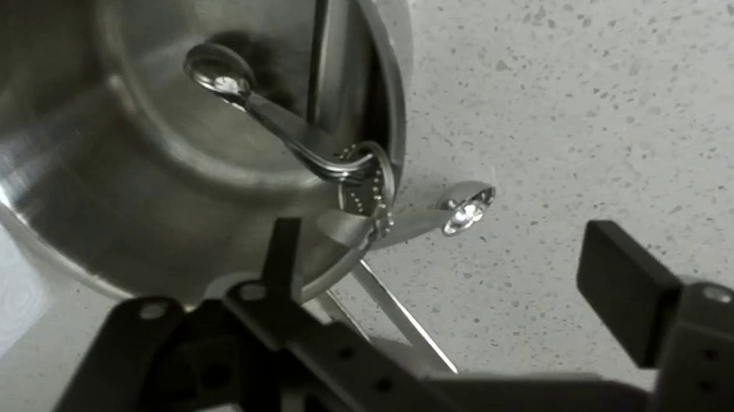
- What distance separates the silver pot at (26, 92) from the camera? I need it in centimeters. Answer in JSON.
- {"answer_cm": 23.6}
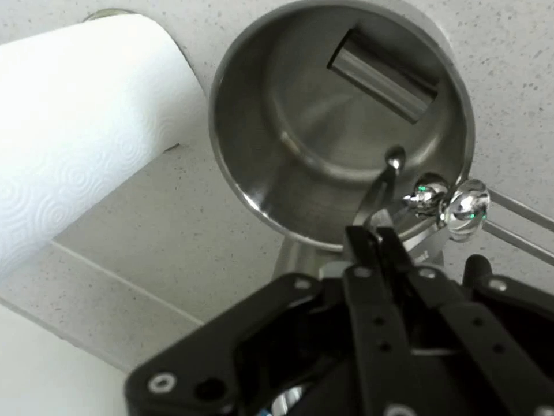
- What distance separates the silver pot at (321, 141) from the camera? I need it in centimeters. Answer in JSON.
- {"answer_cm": 33.7}
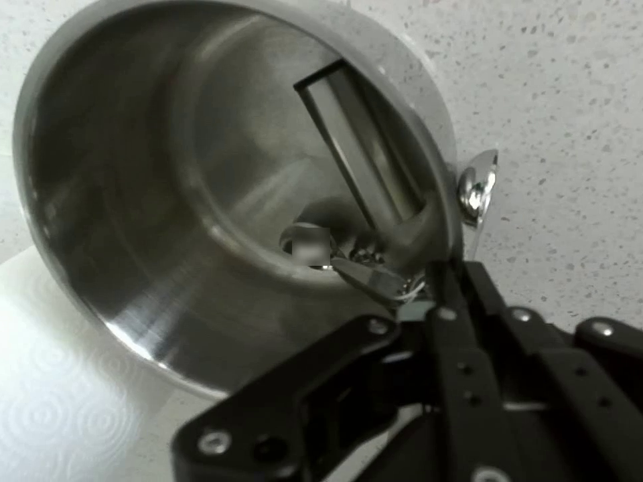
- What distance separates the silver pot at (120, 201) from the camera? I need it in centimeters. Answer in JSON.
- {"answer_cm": 24.3}
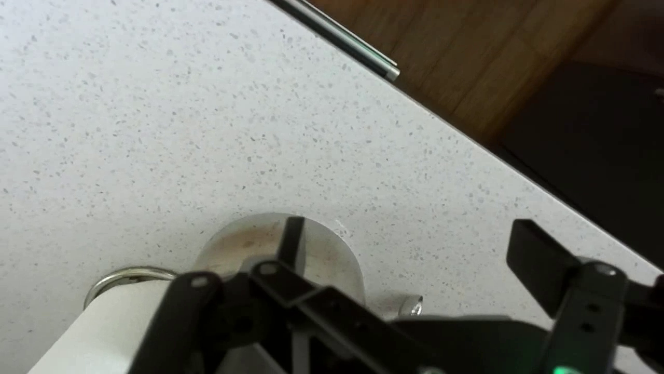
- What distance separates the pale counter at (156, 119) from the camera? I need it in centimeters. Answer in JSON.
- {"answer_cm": 31.0}
